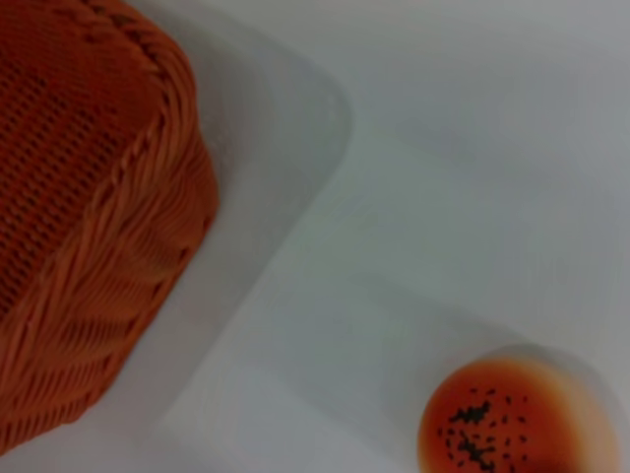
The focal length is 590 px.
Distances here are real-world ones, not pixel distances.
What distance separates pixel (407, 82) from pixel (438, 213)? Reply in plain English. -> approx 6 centimetres
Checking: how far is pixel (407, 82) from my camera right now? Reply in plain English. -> It's 27 centimetres away.
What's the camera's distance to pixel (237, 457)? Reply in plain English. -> It's about 26 centimetres away.
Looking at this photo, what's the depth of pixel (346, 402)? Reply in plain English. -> Maybe 25 centimetres.
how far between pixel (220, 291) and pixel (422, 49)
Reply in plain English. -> Looks like 14 centimetres.
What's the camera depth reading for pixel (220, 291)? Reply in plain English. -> 28 centimetres, roughly.
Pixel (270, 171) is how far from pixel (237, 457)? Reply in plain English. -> That's roughly 13 centimetres.
